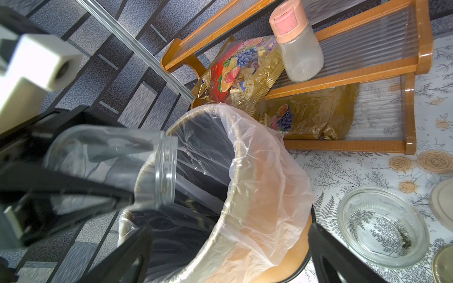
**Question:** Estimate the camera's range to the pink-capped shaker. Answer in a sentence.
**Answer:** The distance from the camera to the pink-capped shaker is 24.9 cm.

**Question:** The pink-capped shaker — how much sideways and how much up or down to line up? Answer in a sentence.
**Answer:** To line the gripper up with the pink-capped shaker, it should move 10.4 cm right and 10.7 cm up.

